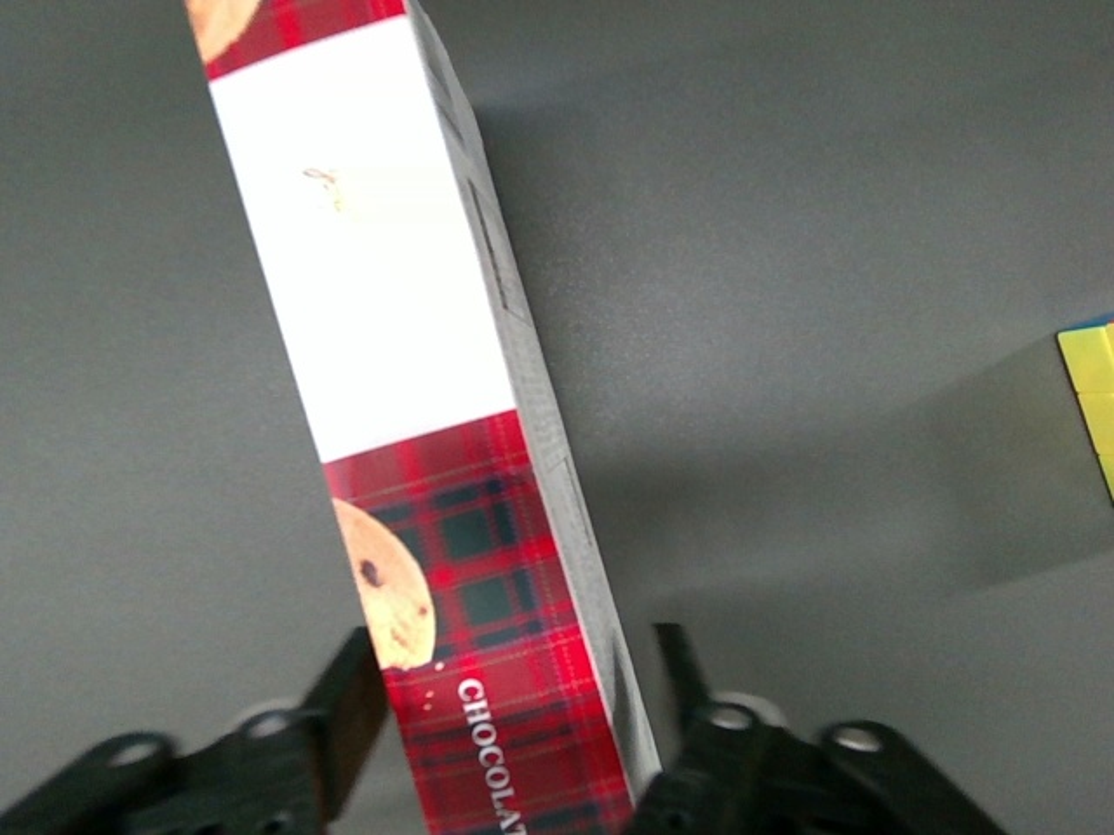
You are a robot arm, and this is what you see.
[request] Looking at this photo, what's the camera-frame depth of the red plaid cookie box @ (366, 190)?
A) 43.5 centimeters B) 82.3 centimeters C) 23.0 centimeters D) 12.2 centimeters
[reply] D
